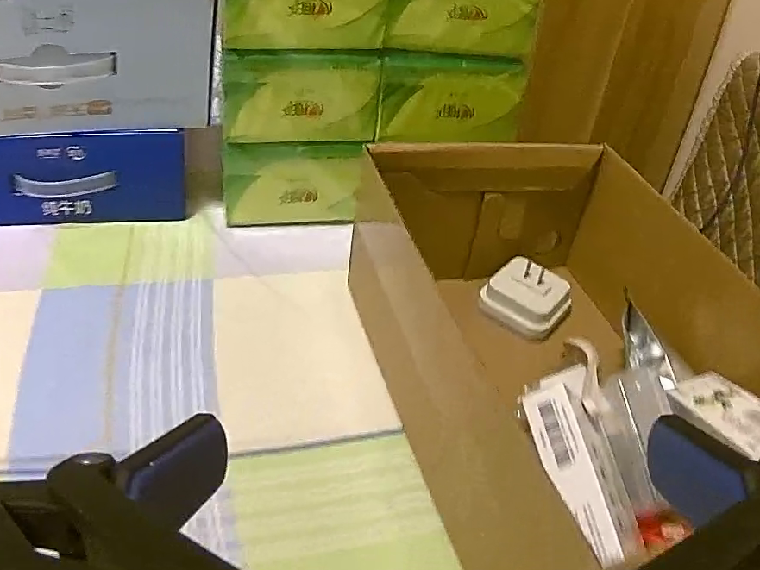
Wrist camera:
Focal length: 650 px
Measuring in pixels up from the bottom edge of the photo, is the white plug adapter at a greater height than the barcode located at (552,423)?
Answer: yes
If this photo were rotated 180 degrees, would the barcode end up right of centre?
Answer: no
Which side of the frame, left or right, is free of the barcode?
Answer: left
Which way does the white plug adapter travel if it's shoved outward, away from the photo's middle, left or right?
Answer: right
